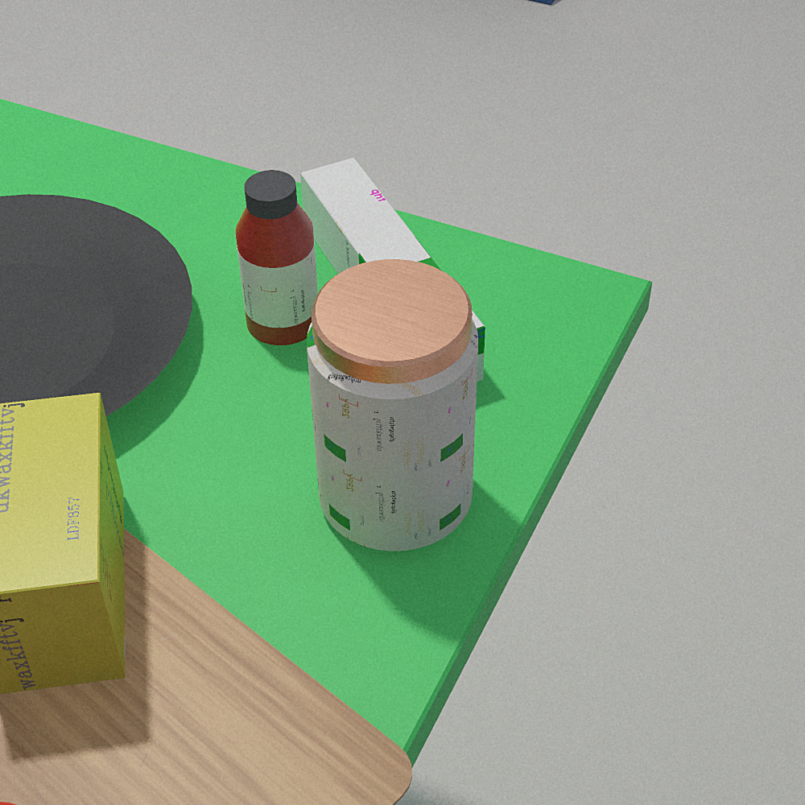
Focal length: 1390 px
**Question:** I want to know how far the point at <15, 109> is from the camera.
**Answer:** 105.2 centimeters.

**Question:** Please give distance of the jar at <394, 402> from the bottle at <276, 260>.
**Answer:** 18.8 centimeters.

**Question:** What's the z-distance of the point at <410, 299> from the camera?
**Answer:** 68.1 centimeters.

